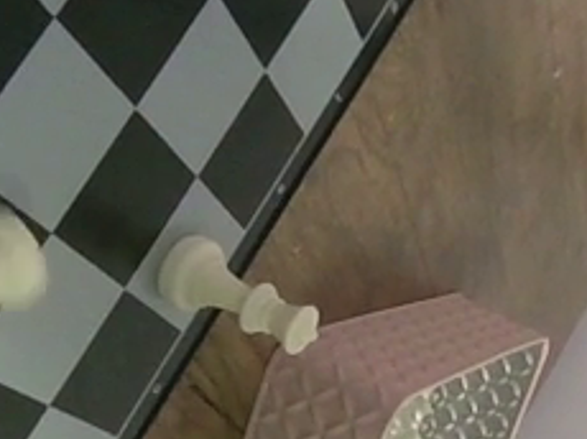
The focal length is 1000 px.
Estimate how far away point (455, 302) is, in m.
0.47
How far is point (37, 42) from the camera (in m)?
0.18
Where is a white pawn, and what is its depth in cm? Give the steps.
Pixel: (195, 279)
Edges: (165, 259), (318, 335)
Apparent size = sqrt((318 - 165)**2 + (335 - 259)**2) = 171 px
Actual size ~ 4.2 cm
Distance = focal length * actual size / apparent size = 1000 * 4.2 / 171 = 24.6 cm
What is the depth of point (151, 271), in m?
0.24
